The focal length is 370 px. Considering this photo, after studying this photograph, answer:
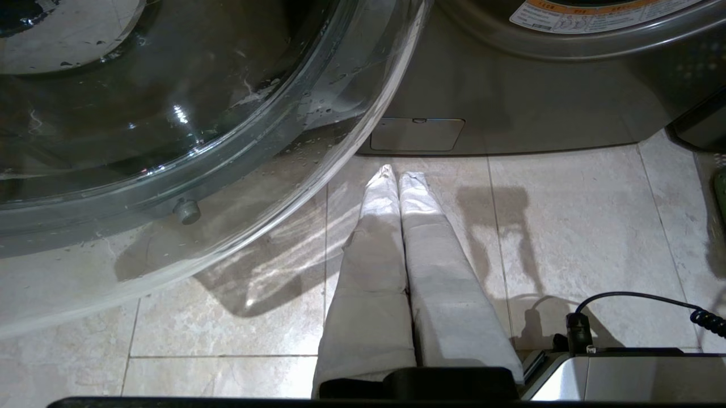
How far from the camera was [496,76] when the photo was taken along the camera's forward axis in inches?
21.21

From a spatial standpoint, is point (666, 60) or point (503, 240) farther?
point (503, 240)

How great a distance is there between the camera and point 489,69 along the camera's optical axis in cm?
52.6

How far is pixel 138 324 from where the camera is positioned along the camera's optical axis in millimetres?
650

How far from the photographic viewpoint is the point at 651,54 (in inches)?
20.36

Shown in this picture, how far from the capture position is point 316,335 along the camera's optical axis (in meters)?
0.66

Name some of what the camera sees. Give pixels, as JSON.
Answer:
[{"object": "coiled black cable", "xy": [708, 321]}]

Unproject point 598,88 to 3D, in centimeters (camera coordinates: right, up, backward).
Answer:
(37.7, 18.8, -58.0)

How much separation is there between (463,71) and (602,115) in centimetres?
31.9

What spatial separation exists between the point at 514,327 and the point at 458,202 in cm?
25.4

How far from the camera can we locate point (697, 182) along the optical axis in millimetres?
761

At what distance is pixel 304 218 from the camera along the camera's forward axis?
72.7 centimetres

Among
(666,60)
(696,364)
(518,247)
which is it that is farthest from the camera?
(518,247)

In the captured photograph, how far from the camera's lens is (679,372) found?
0.40 m

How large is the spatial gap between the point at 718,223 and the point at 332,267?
30.54 inches

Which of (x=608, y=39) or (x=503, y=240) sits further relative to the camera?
(x=503, y=240)

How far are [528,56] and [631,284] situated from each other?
1.593ft

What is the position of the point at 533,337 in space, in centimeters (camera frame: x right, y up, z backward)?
(30.7, -23.5, -64.9)
